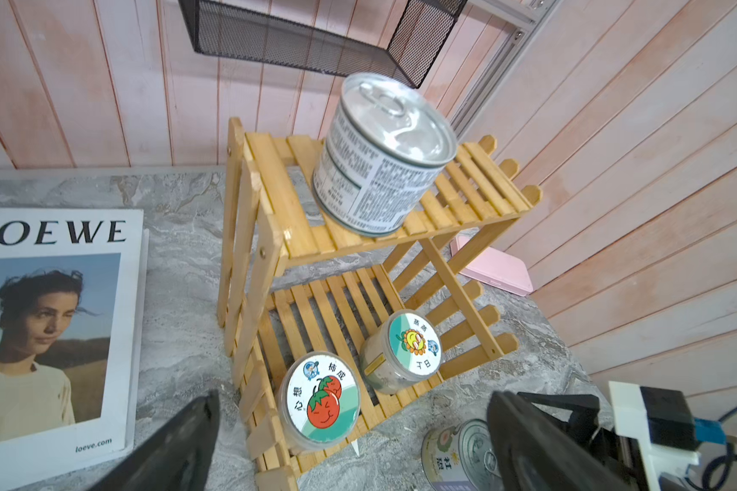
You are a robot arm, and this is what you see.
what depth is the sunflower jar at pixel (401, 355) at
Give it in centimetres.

The depth is 34.5 centimetres.

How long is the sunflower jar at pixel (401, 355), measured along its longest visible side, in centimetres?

around 11.1 centimetres

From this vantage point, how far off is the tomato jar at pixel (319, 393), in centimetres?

Roughly 28.7 centimetres.

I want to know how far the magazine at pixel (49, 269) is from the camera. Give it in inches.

Looks like 12.5 inches.

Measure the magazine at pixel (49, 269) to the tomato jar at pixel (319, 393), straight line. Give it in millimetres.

approx 324 millimetres

